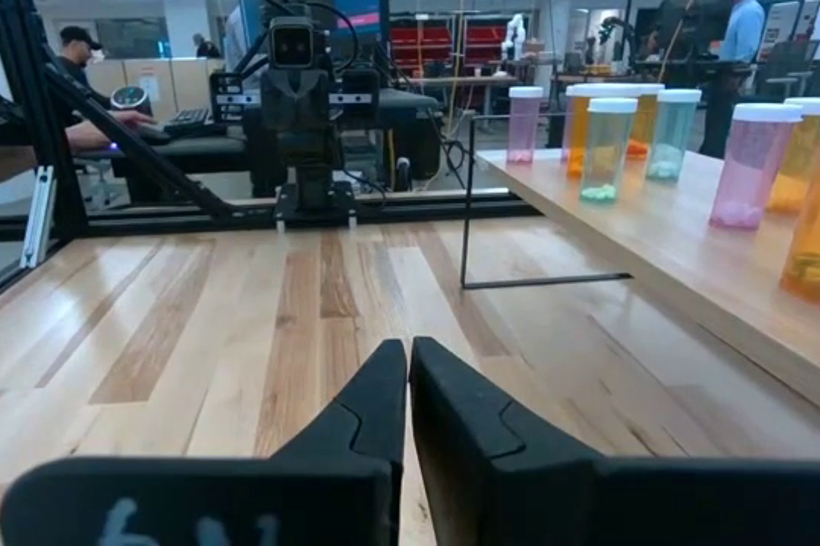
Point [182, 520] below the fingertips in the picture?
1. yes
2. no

1.

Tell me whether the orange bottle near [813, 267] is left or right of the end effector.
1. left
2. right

2.

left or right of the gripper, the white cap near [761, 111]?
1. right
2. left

1.

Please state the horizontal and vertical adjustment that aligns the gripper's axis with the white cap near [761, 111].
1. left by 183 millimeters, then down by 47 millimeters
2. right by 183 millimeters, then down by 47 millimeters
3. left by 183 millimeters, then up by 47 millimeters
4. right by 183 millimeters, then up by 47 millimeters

4.

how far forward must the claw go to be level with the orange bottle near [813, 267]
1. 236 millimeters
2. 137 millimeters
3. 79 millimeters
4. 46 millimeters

3.

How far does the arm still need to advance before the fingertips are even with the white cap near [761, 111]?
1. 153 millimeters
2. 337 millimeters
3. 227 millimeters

1.

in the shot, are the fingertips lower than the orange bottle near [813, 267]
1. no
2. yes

2.

